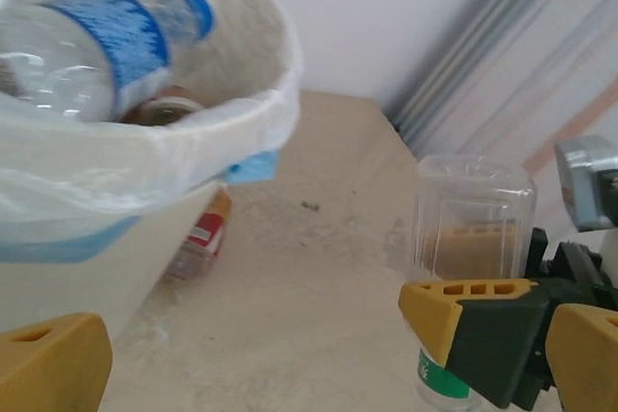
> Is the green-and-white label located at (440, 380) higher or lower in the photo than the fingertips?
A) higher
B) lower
B) lower
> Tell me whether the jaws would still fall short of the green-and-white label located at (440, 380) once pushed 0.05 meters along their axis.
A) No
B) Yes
B) Yes
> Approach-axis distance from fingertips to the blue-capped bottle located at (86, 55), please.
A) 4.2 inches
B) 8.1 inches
A) 4.2 inches
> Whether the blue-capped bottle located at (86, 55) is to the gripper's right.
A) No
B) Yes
A) No
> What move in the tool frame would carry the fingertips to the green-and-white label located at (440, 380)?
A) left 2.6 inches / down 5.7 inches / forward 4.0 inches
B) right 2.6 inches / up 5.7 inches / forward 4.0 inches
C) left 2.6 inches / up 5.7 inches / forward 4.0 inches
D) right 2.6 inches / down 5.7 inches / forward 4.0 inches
D) right 2.6 inches / down 5.7 inches / forward 4.0 inches
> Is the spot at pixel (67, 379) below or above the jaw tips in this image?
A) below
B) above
A) below
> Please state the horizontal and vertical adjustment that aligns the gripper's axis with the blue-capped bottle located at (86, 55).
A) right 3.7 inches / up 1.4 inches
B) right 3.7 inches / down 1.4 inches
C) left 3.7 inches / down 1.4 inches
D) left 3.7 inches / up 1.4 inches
D) left 3.7 inches / up 1.4 inches
